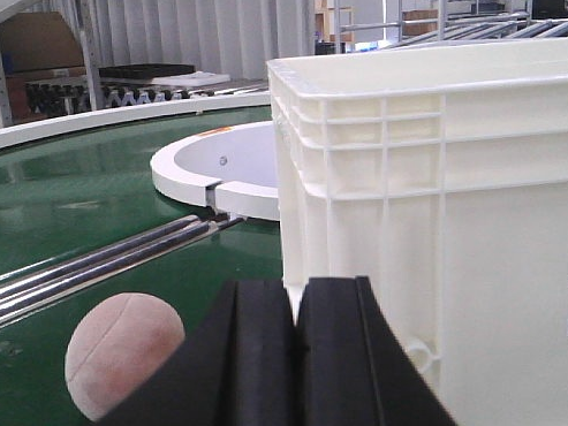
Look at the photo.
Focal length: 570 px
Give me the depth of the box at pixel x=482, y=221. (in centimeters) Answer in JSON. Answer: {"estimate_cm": 28.6}
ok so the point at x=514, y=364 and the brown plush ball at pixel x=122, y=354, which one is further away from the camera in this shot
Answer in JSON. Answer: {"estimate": "brown plush ball at pixel x=122, y=354"}
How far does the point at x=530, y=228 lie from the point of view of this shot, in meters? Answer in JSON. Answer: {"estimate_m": 0.290}
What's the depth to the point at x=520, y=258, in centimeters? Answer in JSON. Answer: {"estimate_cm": 29.6}
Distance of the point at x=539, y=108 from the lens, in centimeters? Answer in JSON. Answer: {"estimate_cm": 26.7}
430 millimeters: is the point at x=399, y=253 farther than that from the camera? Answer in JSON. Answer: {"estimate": false}
